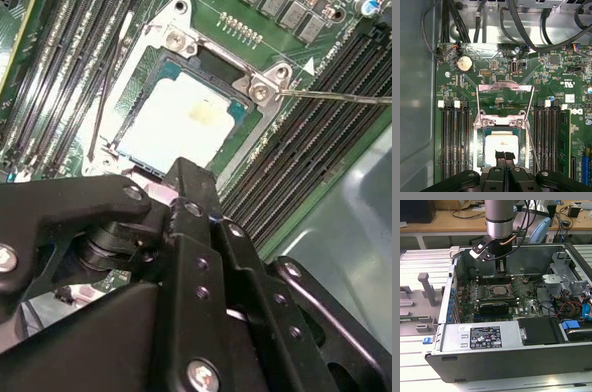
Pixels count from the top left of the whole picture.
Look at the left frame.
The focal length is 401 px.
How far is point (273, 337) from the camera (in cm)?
8.5
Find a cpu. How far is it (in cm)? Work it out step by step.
Location: (187, 116)
Opposite edges: (155, 168), (207, 87)
Span in pixels = √((207 - 155)² + (168 - 87)²) = 96 px
Physical span ≈ 4.9 cm
Depth = focal length × physical span / span in pixels = 401 × 4.9 / 96 = 20.5 cm
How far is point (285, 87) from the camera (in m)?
0.192
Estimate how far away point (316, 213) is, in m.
0.226
